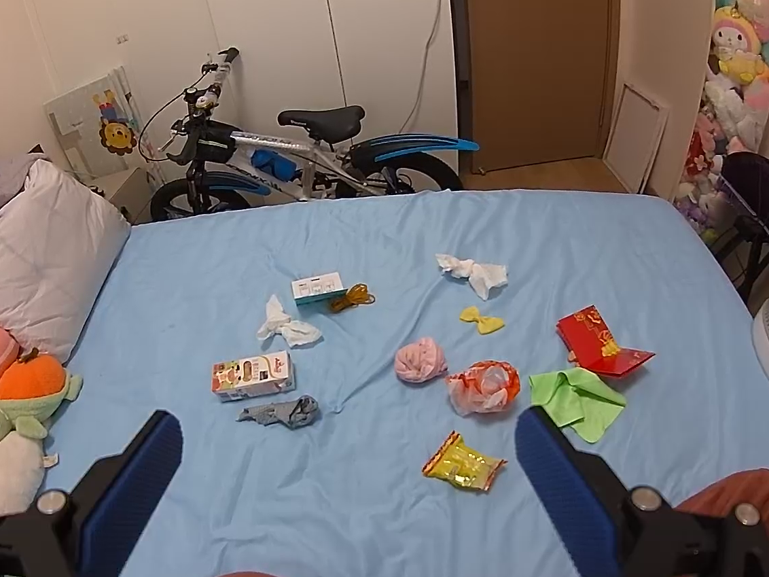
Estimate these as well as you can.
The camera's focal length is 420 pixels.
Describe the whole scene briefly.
A flat surface covered with a light blue sheet holds scattered small items, including tissues, small boxes, cloths and a red envelope. Behind it, a bicycle leans near a pale wall beside a brown door. Plush toys are visible at the sides, and dark gripper fingers reach in from the bottom.
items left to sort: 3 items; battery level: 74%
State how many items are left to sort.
3 items
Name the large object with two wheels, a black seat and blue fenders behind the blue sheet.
A bicycle
Before I do anything, I need to know how wide the pink sock ball at (418, 361) is.
7.2 centimetres
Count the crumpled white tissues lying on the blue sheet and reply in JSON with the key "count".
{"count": 2}
